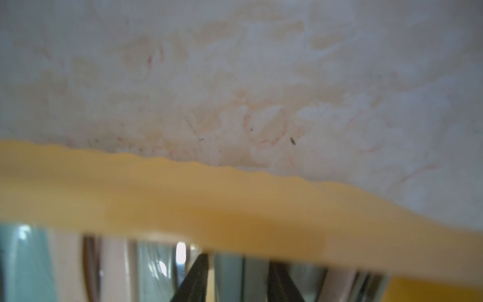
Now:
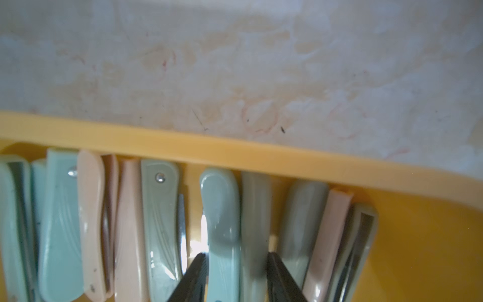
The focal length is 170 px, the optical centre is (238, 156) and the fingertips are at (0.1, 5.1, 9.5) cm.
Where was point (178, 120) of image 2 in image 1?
[167, 129]
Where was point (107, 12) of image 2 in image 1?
out of view
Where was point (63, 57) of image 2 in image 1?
[24, 51]
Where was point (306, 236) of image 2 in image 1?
[313, 276]
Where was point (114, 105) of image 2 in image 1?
[89, 110]
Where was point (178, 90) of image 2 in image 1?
[167, 93]
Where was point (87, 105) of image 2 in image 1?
[56, 111]
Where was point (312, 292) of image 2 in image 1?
out of view
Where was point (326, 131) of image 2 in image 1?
[344, 143]
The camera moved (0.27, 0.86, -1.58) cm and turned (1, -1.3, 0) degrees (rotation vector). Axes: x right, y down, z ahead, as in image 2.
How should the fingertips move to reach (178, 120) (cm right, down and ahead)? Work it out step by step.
Same point in image 1: (167, 129)
Lens distortion: small
With the camera's turn undone = (167, 129) rotated by (-1, 1.3, 0) degrees = (172, 132)
Shift in y = 132 - 120 = 12 px
Pixels from centre = 132 - 156 = -24 px
Depth = (focal length * move down - pixels from centre * move ahead) / shift = (170 * 0.86 - (-24) * (-1.58)) / 12 = (146.2 - 37.92) / 12 = 108.28 / 12 = 9.0 cm
Right of the camera = (x - centre x) * depth / focal length = (178 - 238) * 9.0 / 170 = -3.2 cm
Down from the camera = (y - centre y) * depth / focal length = (120 - 156) * 9.0 / 170 = -1.9 cm
From the fingertips = (right, down, depth) - fingertips = (-3.2, -1.9, 9.0) - (0.1, 5.1, 9.5) = (-3.3, -7.0, -0.5) cm
Between the fingers? no
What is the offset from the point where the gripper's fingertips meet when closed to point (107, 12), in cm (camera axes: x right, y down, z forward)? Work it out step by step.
Same point in image 1: out of view, so can't triangulate
Depth ~ 9.1 cm
Right of the camera ~ -7.0 cm
Down from the camera ~ -7.3 cm
From the fingertips = (right, down, depth) - fingertips = (-7.0, -7.3, 9.1) - (0.1, 5.1, 9.5) = (-7.1, -12.4, -0.4) cm
Between the fingers? no
